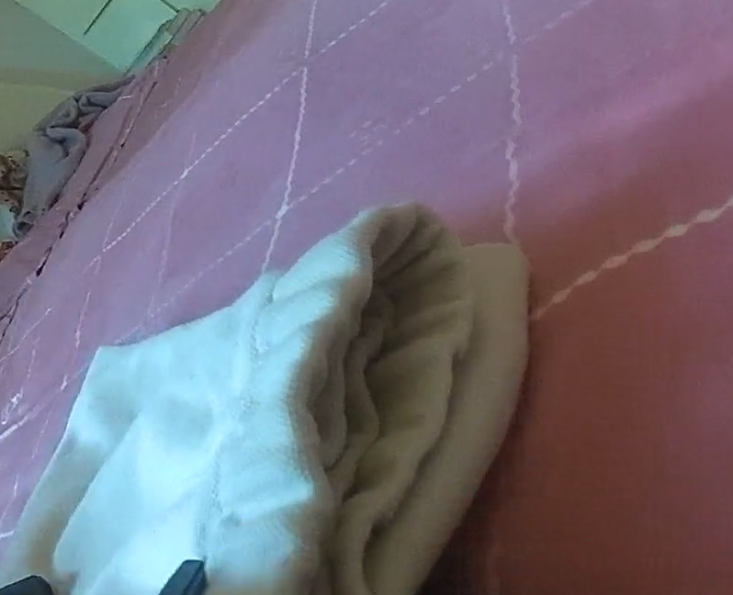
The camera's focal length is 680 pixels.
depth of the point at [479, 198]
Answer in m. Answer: It's 0.238 meters away.
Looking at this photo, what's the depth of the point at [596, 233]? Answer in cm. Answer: About 18.5 centimeters from the camera.
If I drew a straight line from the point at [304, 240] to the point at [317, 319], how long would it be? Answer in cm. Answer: Around 19.3 centimeters.
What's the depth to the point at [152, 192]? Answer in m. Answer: Around 0.615 meters.
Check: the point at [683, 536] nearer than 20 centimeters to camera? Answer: Yes.
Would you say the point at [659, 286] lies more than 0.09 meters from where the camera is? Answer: Yes.
